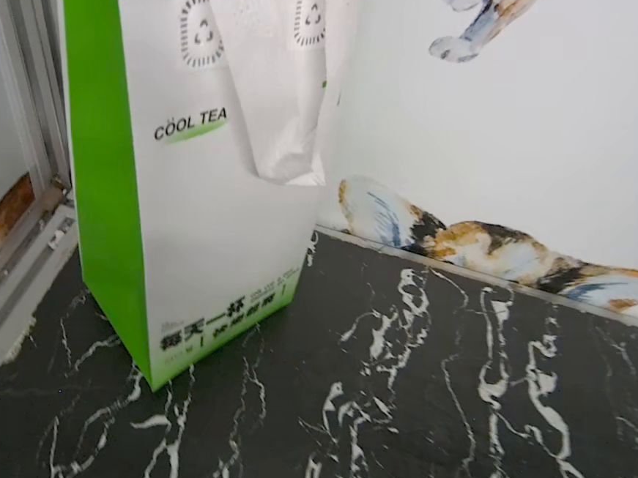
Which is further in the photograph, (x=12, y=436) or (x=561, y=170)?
(x=561, y=170)

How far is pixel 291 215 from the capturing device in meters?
0.284

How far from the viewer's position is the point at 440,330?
1.282ft

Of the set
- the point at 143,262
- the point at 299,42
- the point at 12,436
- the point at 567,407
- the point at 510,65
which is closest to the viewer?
the point at 299,42

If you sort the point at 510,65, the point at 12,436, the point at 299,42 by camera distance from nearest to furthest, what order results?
the point at 299,42, the point at 12,436, the point at 510,65

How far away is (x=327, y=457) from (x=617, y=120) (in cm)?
28.9

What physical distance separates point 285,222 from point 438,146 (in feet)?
0.536

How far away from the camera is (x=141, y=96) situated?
0.595 ft

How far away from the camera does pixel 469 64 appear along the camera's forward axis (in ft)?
1.119

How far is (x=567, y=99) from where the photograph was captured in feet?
1.133

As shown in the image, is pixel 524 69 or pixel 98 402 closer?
pixel 98 402

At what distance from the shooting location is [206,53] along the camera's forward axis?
0.186 metres

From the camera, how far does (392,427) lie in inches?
13.08

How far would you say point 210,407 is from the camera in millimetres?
314

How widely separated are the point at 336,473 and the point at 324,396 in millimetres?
46

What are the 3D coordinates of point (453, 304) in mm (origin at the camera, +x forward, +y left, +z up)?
(410, -107, -49)

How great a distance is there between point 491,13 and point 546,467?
28.1 cm

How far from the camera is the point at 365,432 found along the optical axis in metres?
0.326

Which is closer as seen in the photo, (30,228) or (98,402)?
(98,402)

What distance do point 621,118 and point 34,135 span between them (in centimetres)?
44.6

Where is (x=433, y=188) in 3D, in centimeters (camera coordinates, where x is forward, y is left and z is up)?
(41.4, -9.3, 4.0)

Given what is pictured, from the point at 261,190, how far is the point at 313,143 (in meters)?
0.035

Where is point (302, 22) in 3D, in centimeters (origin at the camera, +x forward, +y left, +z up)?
(20.1, 0.7, 8.4)
